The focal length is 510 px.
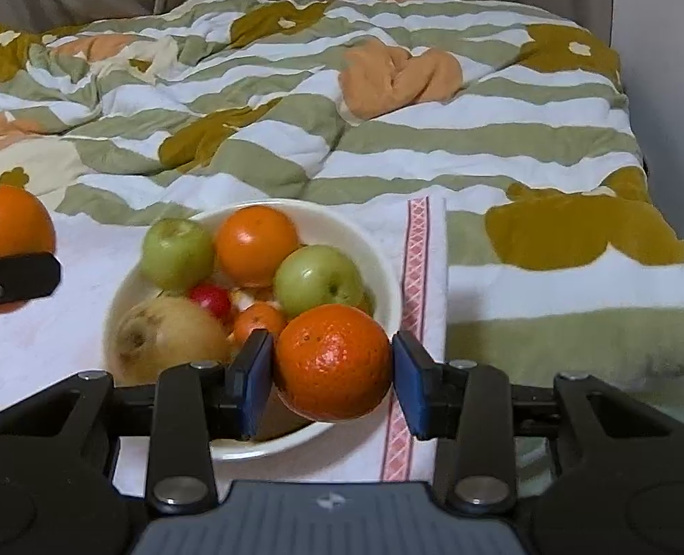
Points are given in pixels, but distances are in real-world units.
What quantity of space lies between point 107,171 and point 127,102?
19.2cm

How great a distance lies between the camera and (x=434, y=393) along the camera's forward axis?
0.347ft

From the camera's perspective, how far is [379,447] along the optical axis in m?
0.28

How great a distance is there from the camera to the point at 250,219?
339 millimetres

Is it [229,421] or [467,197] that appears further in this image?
[467,197]

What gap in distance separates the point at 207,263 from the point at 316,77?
1.859 feet

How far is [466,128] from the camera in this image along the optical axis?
755 mm

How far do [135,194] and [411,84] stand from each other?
0.49 metres

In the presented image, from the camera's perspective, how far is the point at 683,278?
0.41m

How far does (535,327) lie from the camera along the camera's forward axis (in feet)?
1.50

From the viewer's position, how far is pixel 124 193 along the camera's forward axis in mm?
766

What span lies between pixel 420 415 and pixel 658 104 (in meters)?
1.04

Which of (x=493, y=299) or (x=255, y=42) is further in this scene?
(x=255, y=42)

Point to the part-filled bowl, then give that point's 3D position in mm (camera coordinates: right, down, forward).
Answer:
[385, 272], at (27, -3, 323)

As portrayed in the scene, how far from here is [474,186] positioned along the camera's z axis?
612 mm

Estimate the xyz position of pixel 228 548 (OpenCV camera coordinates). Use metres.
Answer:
(-0.012, 0.031, 0.051)

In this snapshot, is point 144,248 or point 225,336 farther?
point 144,248

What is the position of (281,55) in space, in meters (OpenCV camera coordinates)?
(-0.123, -0.447, 0.965)
